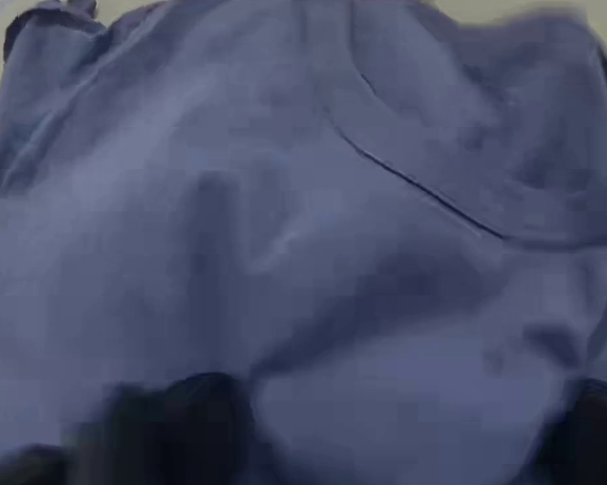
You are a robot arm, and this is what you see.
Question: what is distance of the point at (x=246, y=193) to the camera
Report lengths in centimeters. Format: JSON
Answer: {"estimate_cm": 15.6}

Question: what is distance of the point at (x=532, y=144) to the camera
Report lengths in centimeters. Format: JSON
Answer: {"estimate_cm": 12.9}

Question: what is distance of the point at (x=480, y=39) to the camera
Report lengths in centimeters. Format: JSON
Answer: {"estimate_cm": 15.5}

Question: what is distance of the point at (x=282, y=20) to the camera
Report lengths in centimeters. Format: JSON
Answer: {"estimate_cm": 18.8}

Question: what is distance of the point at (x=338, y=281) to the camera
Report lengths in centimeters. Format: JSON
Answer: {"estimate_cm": 13.3}

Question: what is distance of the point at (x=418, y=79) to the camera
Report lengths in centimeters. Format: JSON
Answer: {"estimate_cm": 14.9}

